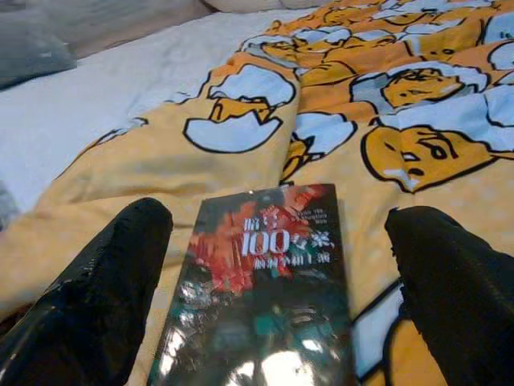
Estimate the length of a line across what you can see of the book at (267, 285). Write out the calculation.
Physical span ~ 13.5 cm
Edges: (177, 285), (345, 285)
Span in the image = 345 - 177 = 168 px
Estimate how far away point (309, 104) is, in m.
0.489
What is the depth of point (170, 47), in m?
1.119
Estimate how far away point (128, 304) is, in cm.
7.1
